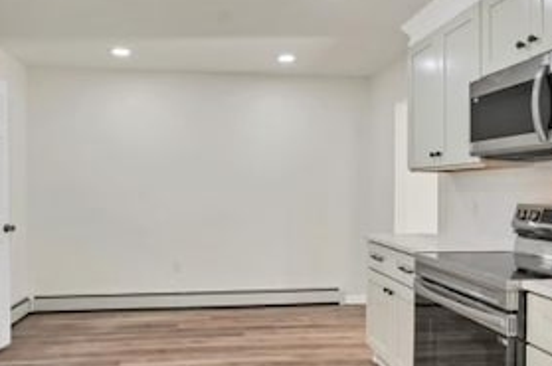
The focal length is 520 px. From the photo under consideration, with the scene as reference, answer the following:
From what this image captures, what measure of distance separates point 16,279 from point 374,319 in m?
3.27

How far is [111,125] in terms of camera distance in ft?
17.2

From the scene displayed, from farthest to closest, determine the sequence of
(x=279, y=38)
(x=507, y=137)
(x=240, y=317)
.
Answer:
(x=240, y=317), (x=279, y=38), (x=507, y=137)

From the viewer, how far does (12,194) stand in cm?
471

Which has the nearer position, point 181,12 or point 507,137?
point 507,137

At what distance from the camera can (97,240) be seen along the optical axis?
5216mm

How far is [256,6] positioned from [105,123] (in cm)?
246

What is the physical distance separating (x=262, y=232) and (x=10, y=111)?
2659 mm

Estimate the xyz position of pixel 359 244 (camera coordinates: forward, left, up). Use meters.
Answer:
(5.60, -0.88, -0.66)

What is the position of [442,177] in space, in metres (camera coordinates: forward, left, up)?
(3.95, -1.24, 0.04)

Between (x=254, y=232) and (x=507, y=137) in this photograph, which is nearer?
(x=507, y=137)

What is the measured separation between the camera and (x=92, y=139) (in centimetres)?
521

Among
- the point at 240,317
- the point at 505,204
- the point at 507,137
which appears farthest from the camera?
the point at 240,317

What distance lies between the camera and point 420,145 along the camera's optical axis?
356cm

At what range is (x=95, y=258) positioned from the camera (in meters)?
5.21

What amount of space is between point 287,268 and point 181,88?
2.18 m

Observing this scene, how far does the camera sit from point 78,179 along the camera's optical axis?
5196mm

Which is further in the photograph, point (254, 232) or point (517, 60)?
point (254, 232)

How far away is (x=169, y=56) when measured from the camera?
473cm

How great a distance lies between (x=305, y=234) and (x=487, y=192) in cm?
251

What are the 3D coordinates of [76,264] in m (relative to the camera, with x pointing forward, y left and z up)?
(5.17, 2.00, -0.81)

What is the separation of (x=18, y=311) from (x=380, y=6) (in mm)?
4037

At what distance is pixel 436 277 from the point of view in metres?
2.50
